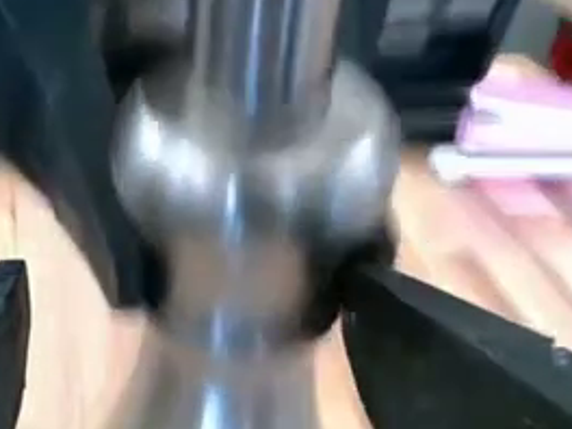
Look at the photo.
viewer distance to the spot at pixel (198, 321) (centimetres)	9.9
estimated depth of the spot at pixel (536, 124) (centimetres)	58.4
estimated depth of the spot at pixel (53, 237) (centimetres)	44.9
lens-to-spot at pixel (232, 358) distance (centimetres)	10.2
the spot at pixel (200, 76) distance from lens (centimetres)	9.0
